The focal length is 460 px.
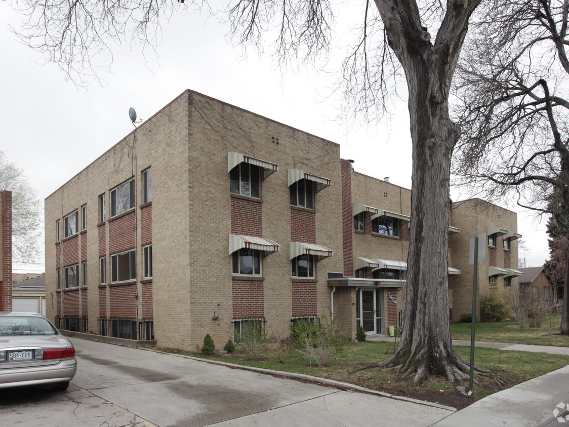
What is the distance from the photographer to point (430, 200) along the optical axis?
9.44 metres

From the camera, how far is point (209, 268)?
48.6 ft

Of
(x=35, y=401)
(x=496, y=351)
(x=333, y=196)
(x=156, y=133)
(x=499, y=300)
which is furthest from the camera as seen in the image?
(x=499, y=300)

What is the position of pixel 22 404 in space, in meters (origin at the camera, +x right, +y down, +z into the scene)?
(-4.04, 2.94, 7.13)

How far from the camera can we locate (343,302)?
19.4 meters

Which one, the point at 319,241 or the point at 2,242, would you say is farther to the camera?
the point at 319,241

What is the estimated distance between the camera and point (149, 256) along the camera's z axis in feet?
55.5

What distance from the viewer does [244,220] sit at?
53.2ft

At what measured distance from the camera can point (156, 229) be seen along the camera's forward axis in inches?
644

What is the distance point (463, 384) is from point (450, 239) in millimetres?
24903

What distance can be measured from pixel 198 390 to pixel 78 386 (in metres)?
2.34

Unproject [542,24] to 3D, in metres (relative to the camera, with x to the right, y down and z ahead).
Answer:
(10.00, -7.31, 18.02)

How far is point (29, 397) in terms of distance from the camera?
7571 millimetres

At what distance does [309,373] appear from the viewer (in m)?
9.52

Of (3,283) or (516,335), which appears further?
(516,335)

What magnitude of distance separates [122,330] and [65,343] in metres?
11.2

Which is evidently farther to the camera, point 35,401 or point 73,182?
point 73,182

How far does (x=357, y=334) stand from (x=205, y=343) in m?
7.22

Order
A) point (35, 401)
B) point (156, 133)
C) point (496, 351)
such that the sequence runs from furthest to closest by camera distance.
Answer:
point (156, 133)
point (496, 351)
point (35, 401)

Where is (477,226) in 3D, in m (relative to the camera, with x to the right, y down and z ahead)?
(12.69, 0.86, 30.58)

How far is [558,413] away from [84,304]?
20.9 metres

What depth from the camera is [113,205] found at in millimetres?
20104

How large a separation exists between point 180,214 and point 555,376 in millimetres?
10931
